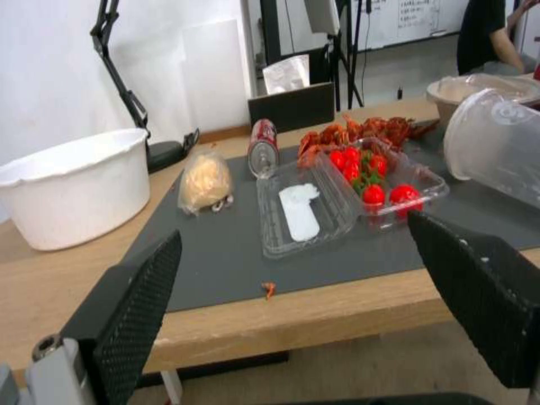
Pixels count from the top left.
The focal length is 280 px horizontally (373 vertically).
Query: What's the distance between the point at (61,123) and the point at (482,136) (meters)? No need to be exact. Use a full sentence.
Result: The actual distance between the point at (61,123) and the point at (482,136) is close to 1.00m.
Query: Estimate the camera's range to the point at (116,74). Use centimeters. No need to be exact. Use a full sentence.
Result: From the viewpoint of this photo, the point at (116,74) is 69cm away.
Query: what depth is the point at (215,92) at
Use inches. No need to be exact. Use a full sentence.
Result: The distance between the lens and the point at (215,92) is 30in.
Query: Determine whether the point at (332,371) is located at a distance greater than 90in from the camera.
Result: no
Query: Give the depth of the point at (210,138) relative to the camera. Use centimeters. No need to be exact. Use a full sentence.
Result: Looking through the camera, the point at (210,138) is about 80cm away.
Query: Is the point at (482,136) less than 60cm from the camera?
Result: yes
